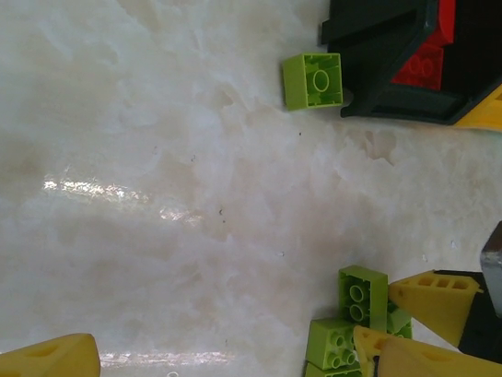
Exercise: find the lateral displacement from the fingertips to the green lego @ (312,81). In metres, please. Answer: 0.045 metres right
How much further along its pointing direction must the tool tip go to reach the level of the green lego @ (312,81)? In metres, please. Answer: 0.168 metres
